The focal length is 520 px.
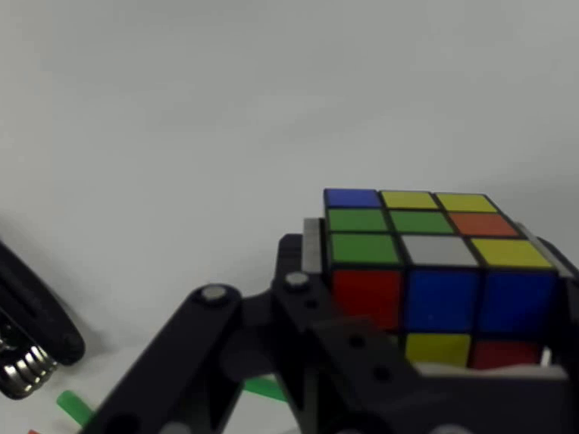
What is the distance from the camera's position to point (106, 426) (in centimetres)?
8.4

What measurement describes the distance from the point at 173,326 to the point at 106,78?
0.474 feet

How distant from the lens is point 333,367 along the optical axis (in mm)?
91

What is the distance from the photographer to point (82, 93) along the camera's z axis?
0.220 m

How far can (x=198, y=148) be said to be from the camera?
0.231 m

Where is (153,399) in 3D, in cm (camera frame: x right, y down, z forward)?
(-2.3, 3.1, 8.9)

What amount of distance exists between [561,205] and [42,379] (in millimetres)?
262

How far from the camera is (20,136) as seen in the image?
0.229 m

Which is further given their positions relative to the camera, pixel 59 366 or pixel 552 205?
pixel 59 366

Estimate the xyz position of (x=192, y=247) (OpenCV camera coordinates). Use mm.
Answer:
(-46, 14, 252)

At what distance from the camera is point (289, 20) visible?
0.679ft

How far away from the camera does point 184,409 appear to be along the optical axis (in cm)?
9.3

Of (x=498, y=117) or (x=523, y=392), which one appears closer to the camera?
(x=523, y=392)

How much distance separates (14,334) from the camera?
0.242 m

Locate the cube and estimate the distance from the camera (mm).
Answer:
(439, 252), 130 mm

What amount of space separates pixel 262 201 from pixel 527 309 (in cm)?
13.8

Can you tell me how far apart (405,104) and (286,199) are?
68 millimetres

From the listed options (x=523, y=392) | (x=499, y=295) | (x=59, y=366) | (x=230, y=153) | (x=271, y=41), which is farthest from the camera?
(x=59, y=366)
